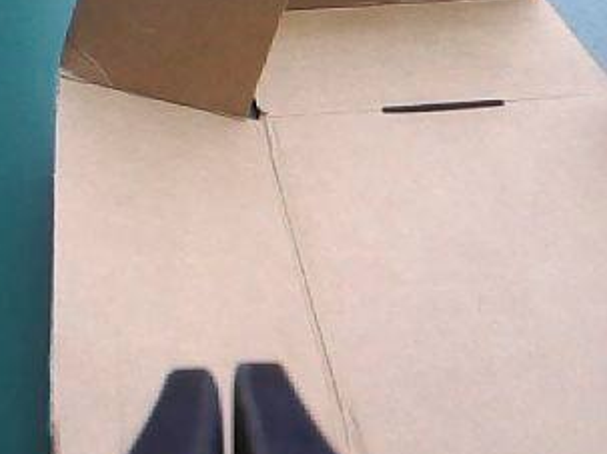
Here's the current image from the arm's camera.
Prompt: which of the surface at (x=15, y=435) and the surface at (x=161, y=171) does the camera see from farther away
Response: surface at (x=161, y=171)

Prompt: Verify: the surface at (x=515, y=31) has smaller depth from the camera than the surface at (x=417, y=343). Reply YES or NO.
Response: NO

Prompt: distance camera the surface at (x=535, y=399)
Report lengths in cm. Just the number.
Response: 35.8

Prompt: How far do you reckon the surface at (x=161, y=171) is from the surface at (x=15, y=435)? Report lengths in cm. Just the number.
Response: 14.9

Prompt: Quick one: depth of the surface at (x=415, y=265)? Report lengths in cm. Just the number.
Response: 40.5

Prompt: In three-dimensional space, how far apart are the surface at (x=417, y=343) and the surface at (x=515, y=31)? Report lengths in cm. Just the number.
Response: 23.8

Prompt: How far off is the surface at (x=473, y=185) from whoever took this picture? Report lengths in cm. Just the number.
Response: 44.5

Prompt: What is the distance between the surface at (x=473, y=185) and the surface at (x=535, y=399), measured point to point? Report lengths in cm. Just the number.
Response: 11.7

